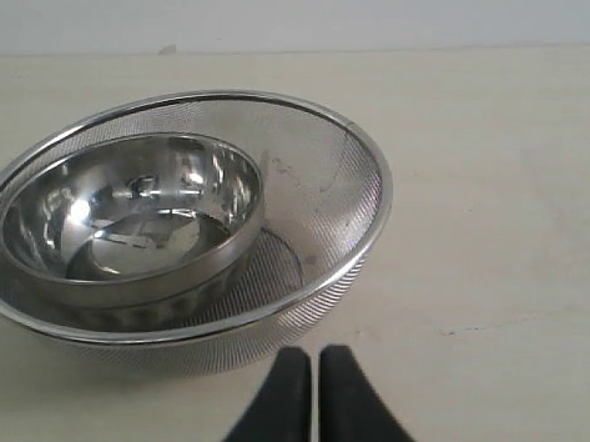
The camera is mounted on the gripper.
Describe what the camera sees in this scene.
A shiny metal bowl sits inside a wider metal mesh strainer on a pale, light-coloured surface. The rest of the surface is mostly clear, and dark gripper fingers show at the bottom edge of the view.
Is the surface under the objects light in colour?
Yes, it's pale.
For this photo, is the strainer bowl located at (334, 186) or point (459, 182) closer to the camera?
the strainer bowl located at (334, 186)
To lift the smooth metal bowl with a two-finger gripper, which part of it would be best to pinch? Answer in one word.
Rim
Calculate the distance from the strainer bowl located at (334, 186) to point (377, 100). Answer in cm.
20.1 centimeters
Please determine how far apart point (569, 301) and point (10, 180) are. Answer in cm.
31.5 centimeters
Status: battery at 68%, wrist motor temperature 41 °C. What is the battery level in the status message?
The battery is at 68%.
